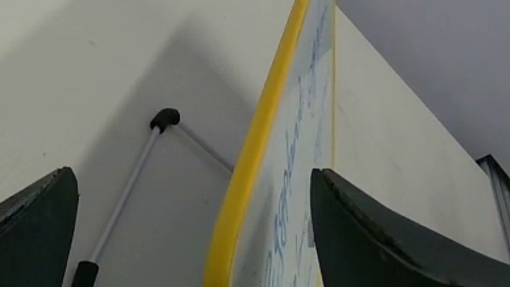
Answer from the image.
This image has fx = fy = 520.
How far do I shift left or right to line up with the whiteboard located at x=262, y=273 (centimetres)? Positive means right.
Answer: 2.0
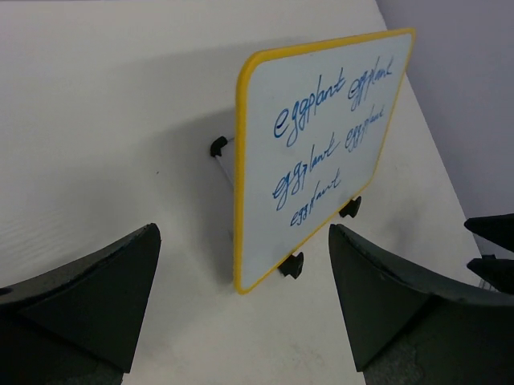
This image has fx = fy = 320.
How far do I shift left or right to line up with the blue writing located at x=359, y=87 (centimetres)? Use signs: + is right.
Answer: 10.3
